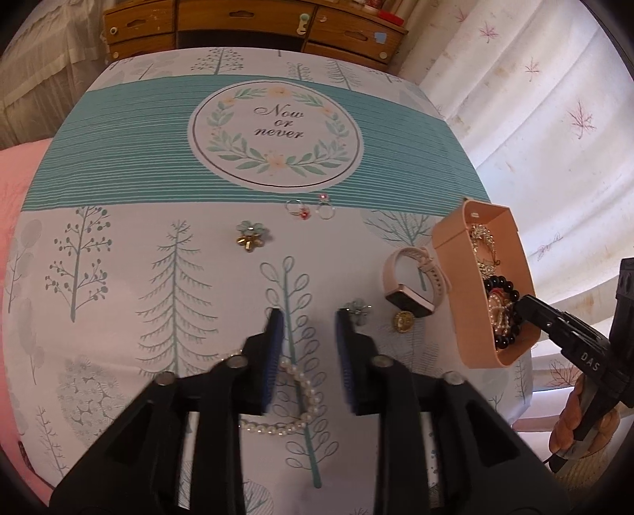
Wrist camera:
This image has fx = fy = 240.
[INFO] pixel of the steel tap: not in the image
[INFO] distance from camera to the tree-print tablecloth at <119, 245>: 15.6 cm
[INFO] the pink box depth estimate: 21.5 cm
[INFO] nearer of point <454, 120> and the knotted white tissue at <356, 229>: not in the image
